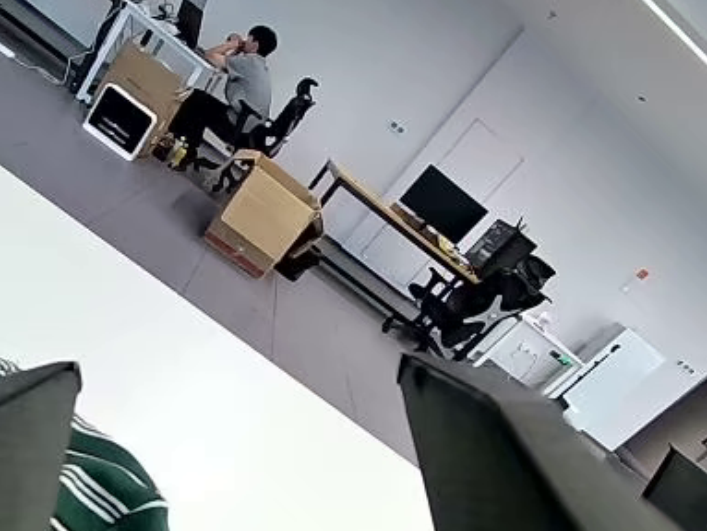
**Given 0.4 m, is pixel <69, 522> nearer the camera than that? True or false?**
True

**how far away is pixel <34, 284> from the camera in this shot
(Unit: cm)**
34.3 cm

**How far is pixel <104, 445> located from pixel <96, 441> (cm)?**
0.4 cm

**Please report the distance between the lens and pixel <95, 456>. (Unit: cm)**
24.6 cm

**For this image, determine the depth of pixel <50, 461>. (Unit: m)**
0.080 m

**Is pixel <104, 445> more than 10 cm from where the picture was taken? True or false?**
True

